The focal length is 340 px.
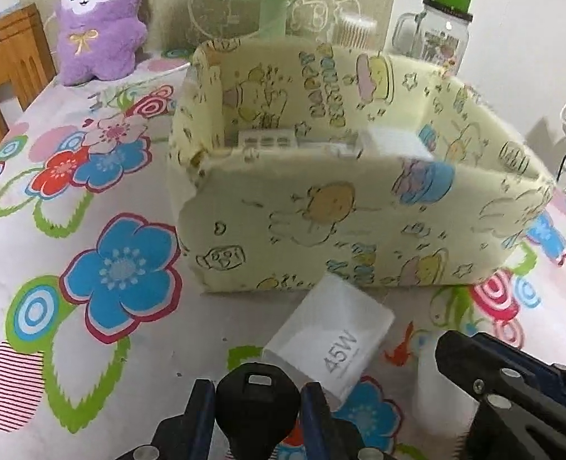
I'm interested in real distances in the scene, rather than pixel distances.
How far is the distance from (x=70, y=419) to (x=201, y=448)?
0.380ft

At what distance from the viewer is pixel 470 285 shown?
21.7 centimetres

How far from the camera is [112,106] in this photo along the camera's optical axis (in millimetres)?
346

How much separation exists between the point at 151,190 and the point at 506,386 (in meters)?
0.252

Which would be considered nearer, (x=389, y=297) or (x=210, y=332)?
(x=210, y=332)

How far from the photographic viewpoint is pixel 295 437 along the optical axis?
0.473ft

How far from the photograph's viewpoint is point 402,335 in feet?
0.612

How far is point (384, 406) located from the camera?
6.21 inches

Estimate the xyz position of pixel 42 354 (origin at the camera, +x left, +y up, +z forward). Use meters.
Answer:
(0.142, -0.067, 0.156)

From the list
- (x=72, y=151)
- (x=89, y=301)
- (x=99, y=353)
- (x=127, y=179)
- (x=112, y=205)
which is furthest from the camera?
(x=72, y=151)

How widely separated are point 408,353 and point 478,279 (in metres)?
0.076

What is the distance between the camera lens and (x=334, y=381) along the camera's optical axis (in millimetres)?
141

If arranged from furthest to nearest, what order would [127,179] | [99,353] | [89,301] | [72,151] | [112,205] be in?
[72,151], [127,179], [112,205], [89,301], [99,353]

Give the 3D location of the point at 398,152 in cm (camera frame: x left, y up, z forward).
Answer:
(-8.6, 6.0, 24.4)

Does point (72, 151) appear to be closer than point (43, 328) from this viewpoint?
No

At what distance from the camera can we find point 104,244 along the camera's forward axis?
0.697ft

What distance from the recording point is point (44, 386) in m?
0.143

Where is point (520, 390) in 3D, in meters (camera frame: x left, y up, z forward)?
(-0.071, -0.042, 0.074)

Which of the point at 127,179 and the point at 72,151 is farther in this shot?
the point at 72,151

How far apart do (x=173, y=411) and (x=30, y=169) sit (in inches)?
10.98

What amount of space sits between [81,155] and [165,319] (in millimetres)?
205

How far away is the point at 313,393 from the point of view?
103 millimetres

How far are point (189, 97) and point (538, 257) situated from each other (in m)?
0.302
